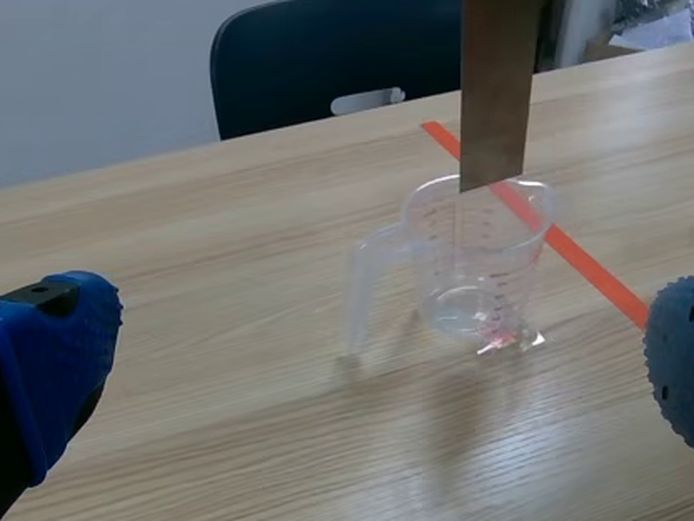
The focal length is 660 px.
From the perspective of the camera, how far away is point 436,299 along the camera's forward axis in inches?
16.53

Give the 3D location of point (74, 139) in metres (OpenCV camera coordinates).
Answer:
(-0.456, -0.202, 1.095)

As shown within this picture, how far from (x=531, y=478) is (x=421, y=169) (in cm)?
36.1

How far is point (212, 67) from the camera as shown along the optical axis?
0.826 metres

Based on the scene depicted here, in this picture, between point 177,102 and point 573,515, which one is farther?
point 177,102

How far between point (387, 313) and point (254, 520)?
18.6 cm

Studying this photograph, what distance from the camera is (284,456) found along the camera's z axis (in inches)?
14.67

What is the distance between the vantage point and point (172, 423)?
397 mm

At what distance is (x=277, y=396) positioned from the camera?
0.412 metres

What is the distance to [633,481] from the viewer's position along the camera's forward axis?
1.144ft

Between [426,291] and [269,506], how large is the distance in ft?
0.543

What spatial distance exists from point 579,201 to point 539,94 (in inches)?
9.35

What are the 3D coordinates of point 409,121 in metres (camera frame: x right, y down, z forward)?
(0.068, -0.152, 0.740)

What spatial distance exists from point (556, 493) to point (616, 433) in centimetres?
5.9

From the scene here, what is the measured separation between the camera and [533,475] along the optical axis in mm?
355

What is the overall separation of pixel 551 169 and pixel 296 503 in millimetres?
421

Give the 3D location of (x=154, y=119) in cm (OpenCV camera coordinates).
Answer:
(-34.2, -24.9, 117.2)

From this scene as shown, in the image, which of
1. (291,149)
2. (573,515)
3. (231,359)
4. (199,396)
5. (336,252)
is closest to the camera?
(573,515)

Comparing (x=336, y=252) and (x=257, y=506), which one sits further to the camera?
(x=336, y=252)

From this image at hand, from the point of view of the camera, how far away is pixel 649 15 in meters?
2.056

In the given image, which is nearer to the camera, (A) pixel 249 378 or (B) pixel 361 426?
(B) pixel 361 426

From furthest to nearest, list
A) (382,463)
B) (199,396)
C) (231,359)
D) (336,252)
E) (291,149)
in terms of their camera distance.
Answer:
(291,149)
(336,252)
(231,359)
(199,396)
(382,463)

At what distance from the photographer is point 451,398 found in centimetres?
40.4
